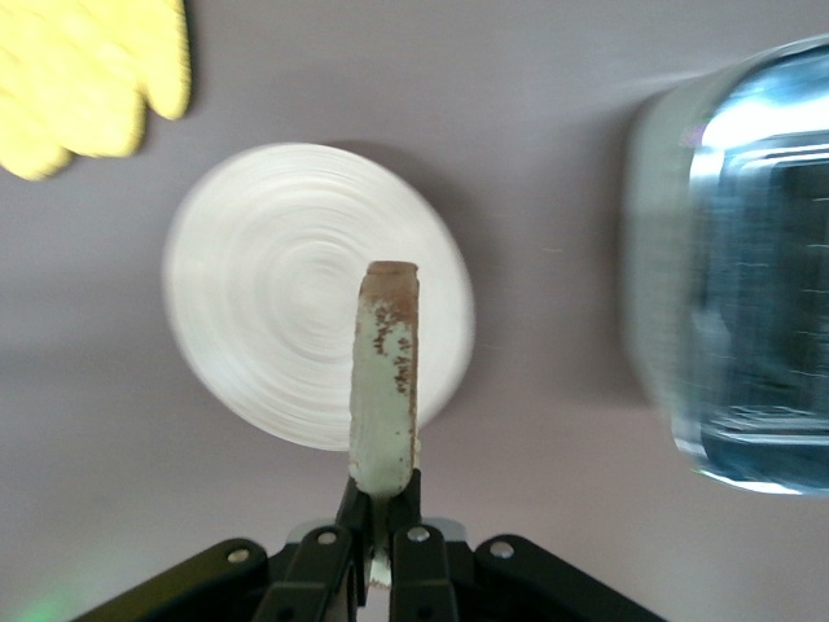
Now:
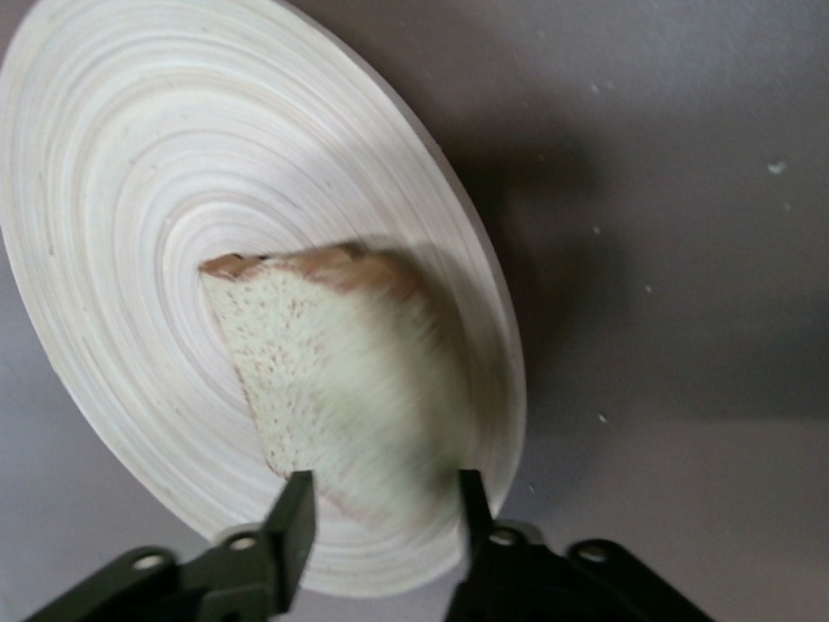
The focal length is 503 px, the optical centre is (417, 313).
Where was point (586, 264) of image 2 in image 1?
[494, 280]
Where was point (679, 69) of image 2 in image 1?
[529, 212]
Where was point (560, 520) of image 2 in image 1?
[476, 401]
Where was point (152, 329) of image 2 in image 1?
[252, 308]
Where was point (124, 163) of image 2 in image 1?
[269, 217]
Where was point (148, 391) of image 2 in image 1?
[239, 346]
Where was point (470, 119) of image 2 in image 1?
[452, 219]
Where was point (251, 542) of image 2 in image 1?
on the gripper
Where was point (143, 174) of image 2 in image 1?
[279, 223]
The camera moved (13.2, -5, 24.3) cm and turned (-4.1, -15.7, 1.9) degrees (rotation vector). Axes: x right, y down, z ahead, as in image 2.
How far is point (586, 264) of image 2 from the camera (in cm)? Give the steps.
Same point in image 1: (494, 280)
Lens distortion: small
Corrected for the turn = (494, 280) rotated by (4.1, 15.7, -1.9) degrees = (645, 234)
Shift in x = 645 - 586 = 59 px
Pixels from centre = 645 - 417 = 228 px
Depth = (focal length * move right - pixels from centre * move ahead) / shift = (503 * 13.2 - 228 * 24.3) / 59 = (6639.6 - 5540.4) / 59 = 1099.2 / 59 = 18.6 cm
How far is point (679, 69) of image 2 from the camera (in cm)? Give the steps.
Same point in image 1: (529, 212)
Lens distortion: small
Corrected for the turn = (529, 212) rotated by (4.1, 15.7, -1.9) degrees = (686, 154)
Shift in y = 154 - 69 = 85 px
Pixels from centre = 154 - 313 = -159 px
Depth = (focal length * move down - pixels from centre * move ahead) / shift = (503 * (-5) - (-159) * 24.3) / 85 = (-2515 - (-3863.7)) / 85 = 1348.7 / 85 = 15.9 cm
